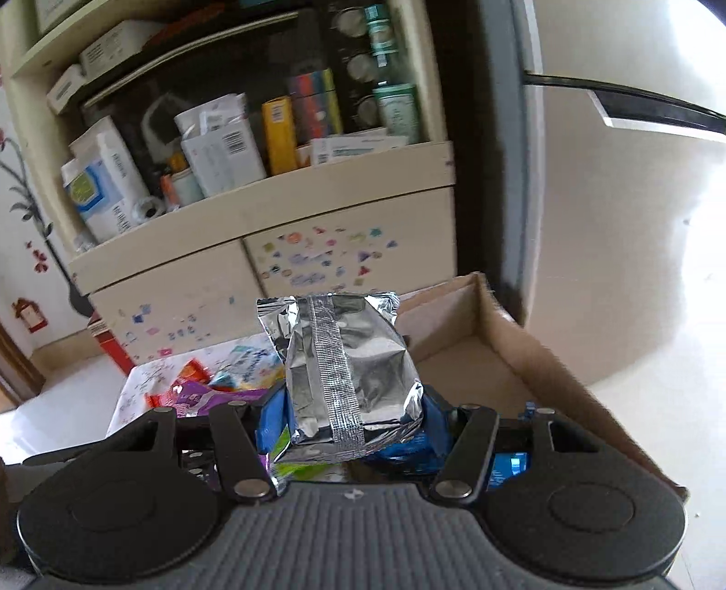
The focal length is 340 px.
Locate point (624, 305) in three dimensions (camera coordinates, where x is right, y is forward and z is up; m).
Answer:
(0.434, 0.443, -0.012)

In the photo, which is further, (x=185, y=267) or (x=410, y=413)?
(x=185, y=267)

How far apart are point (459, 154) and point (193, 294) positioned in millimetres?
428

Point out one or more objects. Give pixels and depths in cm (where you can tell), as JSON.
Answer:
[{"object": "white fridge", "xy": [616, 226], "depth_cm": 34.8}, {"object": "red carton", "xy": [107, 345], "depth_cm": 61.9}, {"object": "silver foil snack bag", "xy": [346, 363], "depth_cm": 13.5}, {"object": "green packet", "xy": [295, 469]}]

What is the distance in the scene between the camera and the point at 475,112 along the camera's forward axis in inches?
16.01

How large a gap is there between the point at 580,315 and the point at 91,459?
54.2 cm

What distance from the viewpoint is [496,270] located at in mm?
506

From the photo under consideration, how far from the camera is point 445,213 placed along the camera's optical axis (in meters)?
0.42

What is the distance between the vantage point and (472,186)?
19.20 inches

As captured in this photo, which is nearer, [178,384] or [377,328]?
[377,328]

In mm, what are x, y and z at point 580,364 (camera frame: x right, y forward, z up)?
(390, 511, -119)

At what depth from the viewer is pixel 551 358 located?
254 millimetres

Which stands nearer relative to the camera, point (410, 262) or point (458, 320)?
point (458, 320)

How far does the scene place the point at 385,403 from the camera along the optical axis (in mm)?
123

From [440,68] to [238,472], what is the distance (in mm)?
508

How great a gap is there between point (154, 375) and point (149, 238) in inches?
8.34

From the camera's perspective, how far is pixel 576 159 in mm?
292

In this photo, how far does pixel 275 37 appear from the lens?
328 mm
